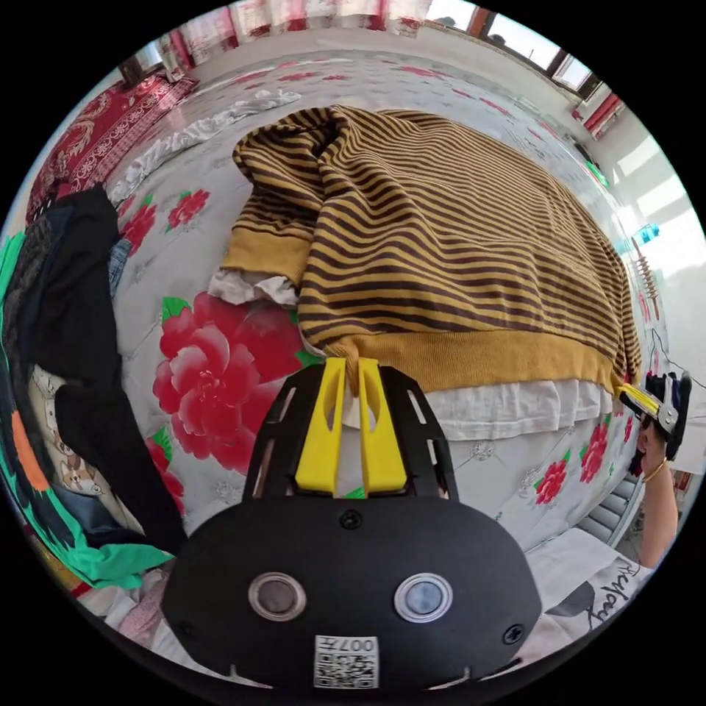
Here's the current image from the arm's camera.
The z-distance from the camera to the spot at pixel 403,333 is 0.176 metres.
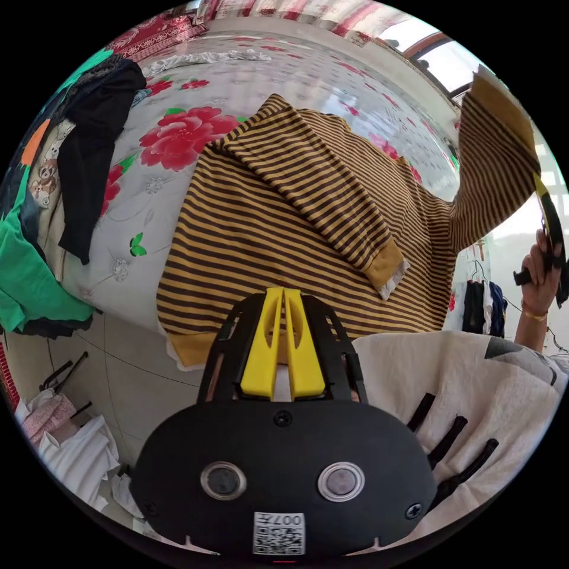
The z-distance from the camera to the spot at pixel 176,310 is 0.176 metres.
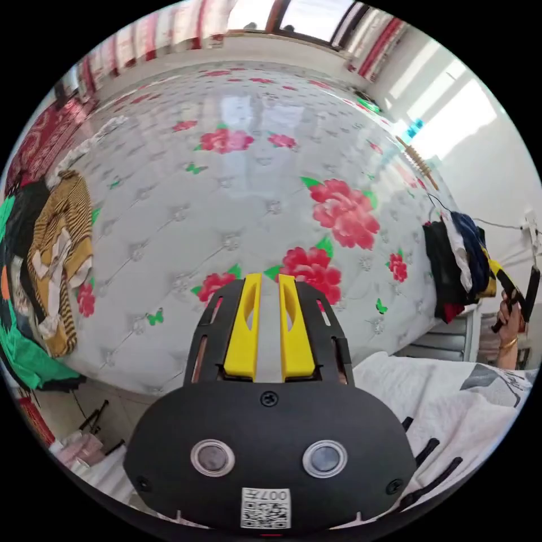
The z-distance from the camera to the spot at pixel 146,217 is 0.233 metres.
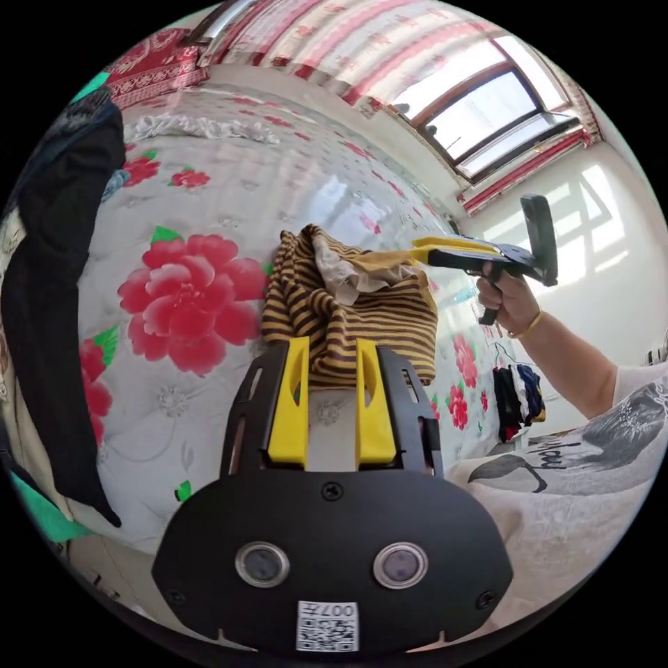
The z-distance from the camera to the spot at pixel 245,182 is 0.302 metres.
